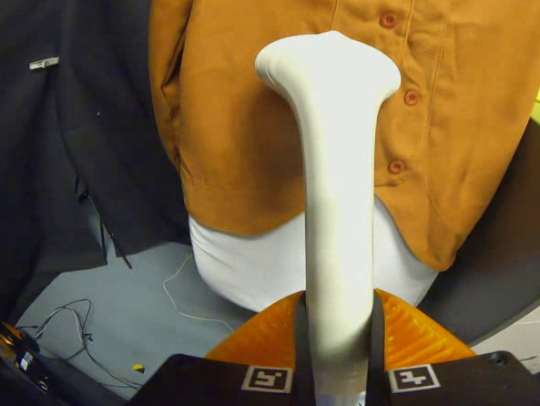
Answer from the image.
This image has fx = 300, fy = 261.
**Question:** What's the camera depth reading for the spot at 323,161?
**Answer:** about 121 millimeters

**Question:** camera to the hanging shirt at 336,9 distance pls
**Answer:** about 205 millimeters

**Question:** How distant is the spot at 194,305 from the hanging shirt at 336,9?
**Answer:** about 1280 millimeters

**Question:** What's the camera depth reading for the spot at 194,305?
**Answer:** about 1202 millimeters

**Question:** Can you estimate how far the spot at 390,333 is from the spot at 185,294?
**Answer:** about 1287 millimeters

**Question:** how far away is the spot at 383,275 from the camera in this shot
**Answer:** about 341 millimeters

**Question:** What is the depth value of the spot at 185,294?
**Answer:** about 1239 millimeters

